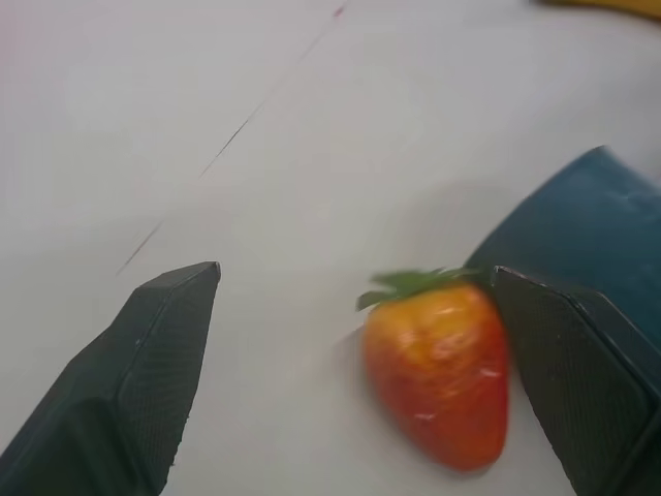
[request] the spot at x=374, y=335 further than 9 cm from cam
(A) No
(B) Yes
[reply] B
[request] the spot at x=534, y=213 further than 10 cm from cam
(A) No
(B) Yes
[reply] B
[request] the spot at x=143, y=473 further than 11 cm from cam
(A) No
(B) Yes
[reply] A
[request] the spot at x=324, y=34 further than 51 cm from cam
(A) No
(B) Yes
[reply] A
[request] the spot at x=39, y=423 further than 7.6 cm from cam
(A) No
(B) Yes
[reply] A
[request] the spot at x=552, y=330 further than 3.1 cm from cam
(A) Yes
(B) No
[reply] A
